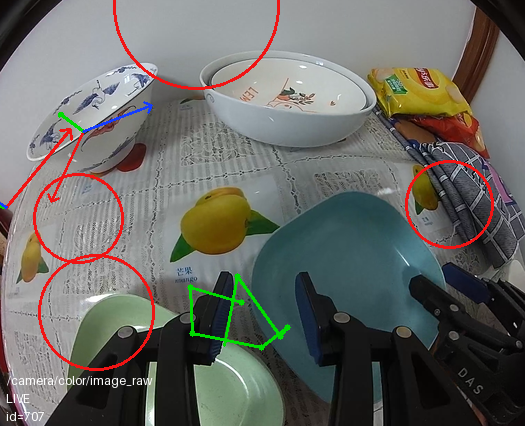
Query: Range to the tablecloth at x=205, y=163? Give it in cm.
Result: 20.3 centimeters
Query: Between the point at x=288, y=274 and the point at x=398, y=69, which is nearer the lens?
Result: the point at x=288, y=274
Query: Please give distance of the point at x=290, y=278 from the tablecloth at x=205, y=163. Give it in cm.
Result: 13.6 centimeters
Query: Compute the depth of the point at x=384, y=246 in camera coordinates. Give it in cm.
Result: 15.5 centimeters
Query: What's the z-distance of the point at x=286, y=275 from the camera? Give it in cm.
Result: 14.0 centimeters
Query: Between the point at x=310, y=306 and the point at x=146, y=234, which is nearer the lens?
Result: the point at x=310, y=306
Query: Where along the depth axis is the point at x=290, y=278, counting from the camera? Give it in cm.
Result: 14.0 centimeters
